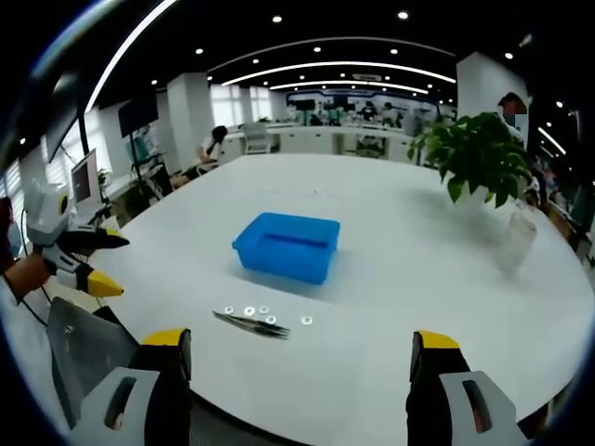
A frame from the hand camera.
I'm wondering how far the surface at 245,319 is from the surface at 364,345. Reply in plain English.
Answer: Estimated: 0.171 meters.
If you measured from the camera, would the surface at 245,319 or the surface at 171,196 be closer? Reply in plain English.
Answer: The surface at 245,319 is closest.
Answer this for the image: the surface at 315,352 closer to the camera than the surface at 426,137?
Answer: yes
